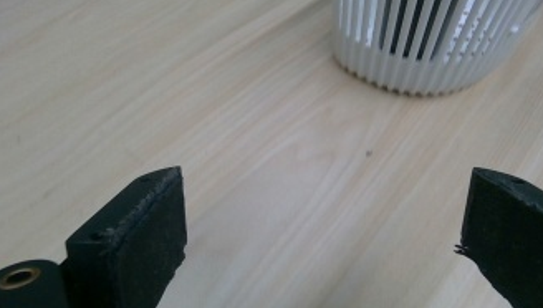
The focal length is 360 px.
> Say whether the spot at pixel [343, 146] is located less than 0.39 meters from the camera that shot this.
Yes.
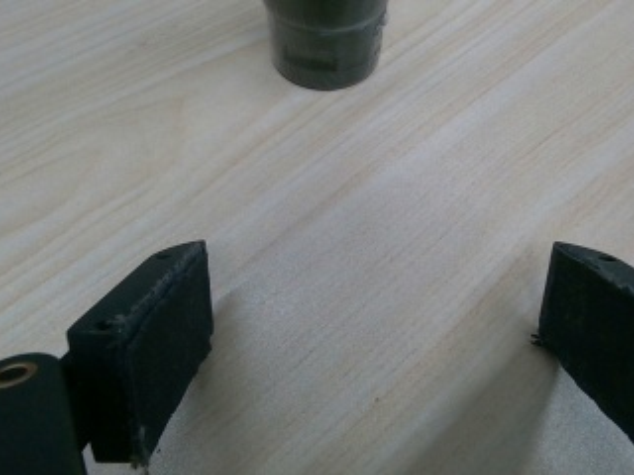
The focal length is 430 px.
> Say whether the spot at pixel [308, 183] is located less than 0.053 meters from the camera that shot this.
No.
